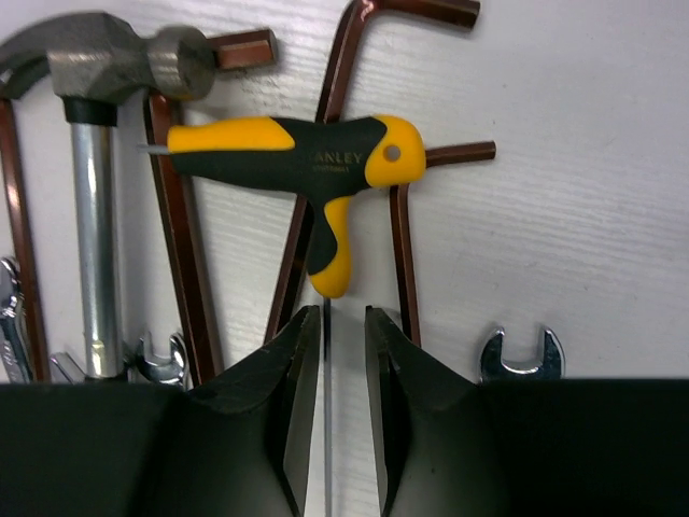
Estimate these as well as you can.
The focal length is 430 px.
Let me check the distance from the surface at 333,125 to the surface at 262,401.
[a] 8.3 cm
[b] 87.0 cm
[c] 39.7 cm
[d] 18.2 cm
[a] 8.3 cm
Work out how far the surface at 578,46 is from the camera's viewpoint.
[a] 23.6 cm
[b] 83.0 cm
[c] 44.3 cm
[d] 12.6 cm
[d] 12.6 cm
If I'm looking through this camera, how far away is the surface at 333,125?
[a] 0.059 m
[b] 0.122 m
[b] 0.122 m
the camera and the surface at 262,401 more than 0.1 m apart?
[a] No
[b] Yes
[a] No
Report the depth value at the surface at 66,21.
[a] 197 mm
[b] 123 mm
[b] 123 mm
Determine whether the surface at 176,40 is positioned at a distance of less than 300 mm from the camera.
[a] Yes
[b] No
[a] Yes
